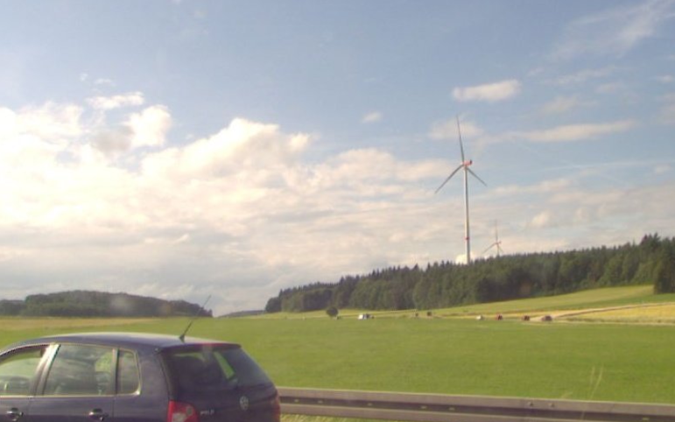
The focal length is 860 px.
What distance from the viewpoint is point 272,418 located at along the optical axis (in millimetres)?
6891

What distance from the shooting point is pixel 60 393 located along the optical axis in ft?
21.9

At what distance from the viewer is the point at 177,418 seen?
6.13m

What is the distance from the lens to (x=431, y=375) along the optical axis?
48.9 meters

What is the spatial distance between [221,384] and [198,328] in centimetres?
54

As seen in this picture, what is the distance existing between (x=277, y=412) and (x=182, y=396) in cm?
99

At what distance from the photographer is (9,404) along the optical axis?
6830 millimetres

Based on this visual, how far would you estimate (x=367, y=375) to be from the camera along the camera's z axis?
50.3m

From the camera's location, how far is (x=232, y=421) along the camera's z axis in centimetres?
638

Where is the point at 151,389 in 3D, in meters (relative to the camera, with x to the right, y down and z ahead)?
(-1.39, 1.27, 6.26)

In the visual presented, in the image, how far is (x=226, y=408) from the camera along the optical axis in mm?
6385

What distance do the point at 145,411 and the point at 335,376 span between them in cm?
4306

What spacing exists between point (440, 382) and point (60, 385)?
1476 inches

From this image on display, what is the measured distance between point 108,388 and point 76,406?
107 cm

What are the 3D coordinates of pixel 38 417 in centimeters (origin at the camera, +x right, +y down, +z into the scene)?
(-238, 156, 664)

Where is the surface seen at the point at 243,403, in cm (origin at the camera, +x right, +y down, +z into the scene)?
(-73, 143, 654)

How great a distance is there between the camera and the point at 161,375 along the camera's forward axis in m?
6.27

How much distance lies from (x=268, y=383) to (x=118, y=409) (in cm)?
132
